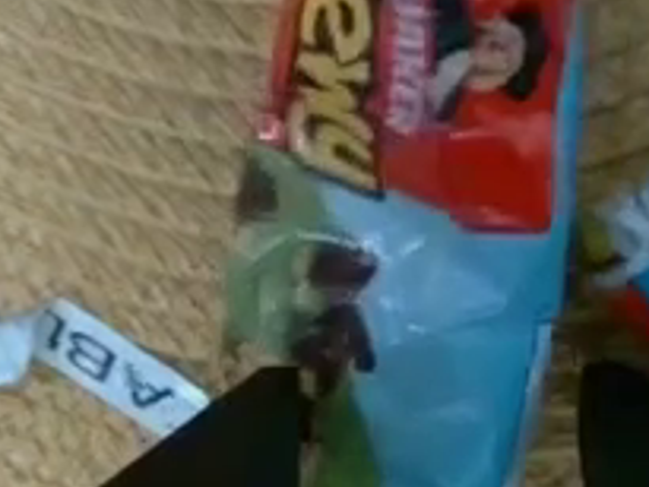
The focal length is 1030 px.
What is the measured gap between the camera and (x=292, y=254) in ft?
0.326

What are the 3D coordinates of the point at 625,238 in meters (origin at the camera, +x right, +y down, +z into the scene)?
(0.031, 0.000, 0.104)

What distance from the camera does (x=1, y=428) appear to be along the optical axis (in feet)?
0.450

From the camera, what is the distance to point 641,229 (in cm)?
10.3

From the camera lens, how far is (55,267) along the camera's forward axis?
0.426ft

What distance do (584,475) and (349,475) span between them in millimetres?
24

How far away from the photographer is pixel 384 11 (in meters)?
0.093

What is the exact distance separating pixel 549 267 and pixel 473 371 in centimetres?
1.2

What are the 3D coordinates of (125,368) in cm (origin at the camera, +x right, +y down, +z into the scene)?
(-2.5, 1.6, 12.9)

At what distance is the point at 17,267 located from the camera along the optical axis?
5.18 inches

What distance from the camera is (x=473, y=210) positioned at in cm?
9.3

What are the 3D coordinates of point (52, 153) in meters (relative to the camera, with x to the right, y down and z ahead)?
(-0.033, -0.011, 0.127)

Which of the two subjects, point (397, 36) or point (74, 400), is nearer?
point (397, 36)

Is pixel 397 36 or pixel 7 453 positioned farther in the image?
pixel 7 453

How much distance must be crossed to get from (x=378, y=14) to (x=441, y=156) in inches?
0.56

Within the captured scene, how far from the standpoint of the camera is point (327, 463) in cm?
9.9

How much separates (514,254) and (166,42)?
0.165 ft

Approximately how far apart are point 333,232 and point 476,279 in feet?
0.046

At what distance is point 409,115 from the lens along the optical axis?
0.093 metres
